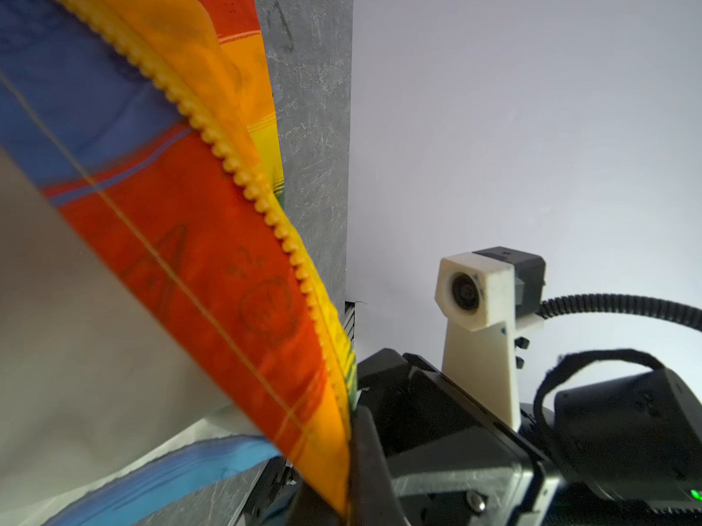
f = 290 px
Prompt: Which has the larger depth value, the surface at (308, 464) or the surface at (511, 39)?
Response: surface at (511, 39)

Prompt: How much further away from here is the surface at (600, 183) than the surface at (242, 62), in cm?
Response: 27.6

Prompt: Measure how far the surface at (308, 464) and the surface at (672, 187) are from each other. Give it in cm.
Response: 65.9

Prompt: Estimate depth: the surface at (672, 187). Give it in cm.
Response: 47.2

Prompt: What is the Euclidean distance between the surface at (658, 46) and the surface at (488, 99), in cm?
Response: 21.4

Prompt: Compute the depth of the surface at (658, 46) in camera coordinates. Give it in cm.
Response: 42.6

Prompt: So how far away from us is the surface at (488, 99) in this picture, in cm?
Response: 48.8

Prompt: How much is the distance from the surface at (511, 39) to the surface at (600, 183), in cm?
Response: 25.4

